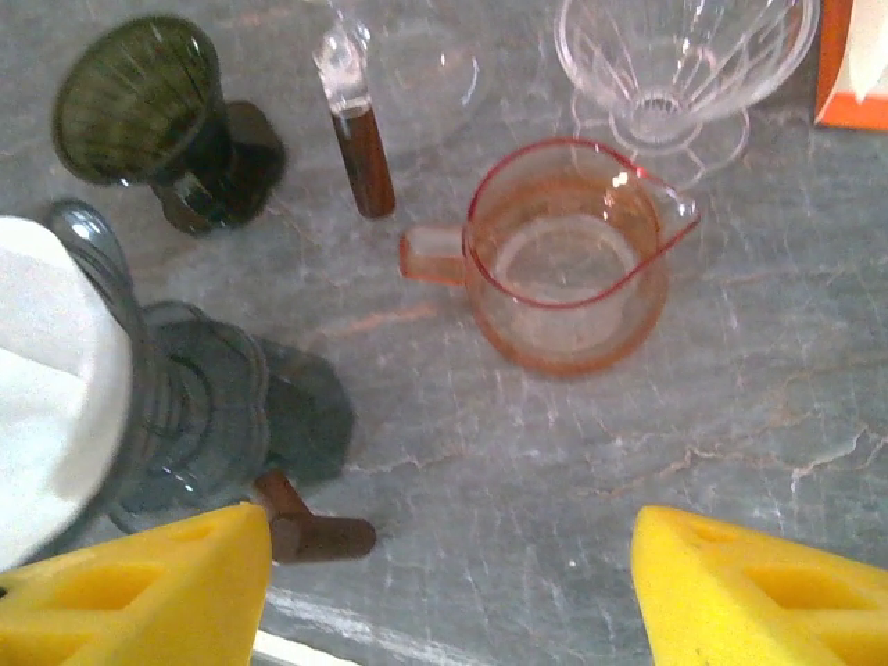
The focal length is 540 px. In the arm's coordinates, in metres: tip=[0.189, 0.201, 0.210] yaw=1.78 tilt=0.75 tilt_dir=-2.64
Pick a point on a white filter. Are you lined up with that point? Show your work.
White filter: pixel (42, 418)
Where the gripper would land if lowered vertically: (548, 492)
Error right in the image ≈ -0.159 m
Error up in the image ≈ 0.028 m
Image right, in the arm's axes = (cos(yaw), sin(yaw)) = (cos(1.78), sin(1.78)) = (-0.208, 0.978)
Image up, in the arm's axes = (-sin(yaw), cos(yaw)) = (-0.978, -0.208)
Move = error right × image right + error up × image up = -0.159 × (-0.208, 0.978) + 0.028 × (-0.978, -0.208) = (0.006, -0.161) m
Target = tip + move = (0.189, 0.201) + (0.006, -0.161) = (0.195, 0.040) m
Length of the move = √(0.006² + (-0.161)²) = 0.161 m
Lined up (within 0.02 m)? 0.161 ≥ 0.02, so no
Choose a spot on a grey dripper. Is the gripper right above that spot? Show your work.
Grey dripper: pixel (196, 418)
Where the gripper would land if lowered vertically: (548, 492)
Error right in the image ≈ -0.130 m
Error up in the image ≈ 0.031 m
Image right, in the arm's axes = (cos(yaw), sin(yaw)) = (cos(1.78), sin(1.78)) = (-0.208, 0.978)
Image up, in the arm's axes = (-sin(yaw), cos(yaw)) = (-0.978, -0.208)
Move = error right × image right + error up × image up = -0.130 × (-0.208, 0.978) + 0.031 × (-0.978, -0.208) = (-0.003, -0.134) m
Target = tip + move = (0.189, 0.201) + (-0.003, -0.134) = (0.186, 0.067) m
Length of the move = √((-0.003)² + (-0.134)²) = 0.134 m
Lined up (within 0.02 m)? 0.134 ≥ 0.02, so no
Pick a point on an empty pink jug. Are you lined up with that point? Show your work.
Empty pink jug: pixel (569, 265)
Where the gripper would land if lowered vertically: (548, 492)
Error right in the image ≈ 0.017 m
Error up in the image ≈ 0.121 m
Image right, in the arm's axes = (cos(yaw), sin(yaw)) = (cos(1.78), sin(1.78)) = (-0.208, 0.978)
Image up, in the arm's axes = (-sin(yaw), cos(yaw)) = (-0.978, -0.208)
Move = error right × image right + error up × image up = 0.017 × (-0.208, 0.978) + 0.121 × (-0.978, -0.208) = (-0.122, -0.009) m
Target = tip + move = (0.189, 0.201) + (-0.122, -0.009) = (0.067, 0.192) m
Length of the move = √((-0.122)² + (-0.009)²) = 0.122 m
Lined up (within 0.02 m)? 0.122 ≥ 0.02, so no
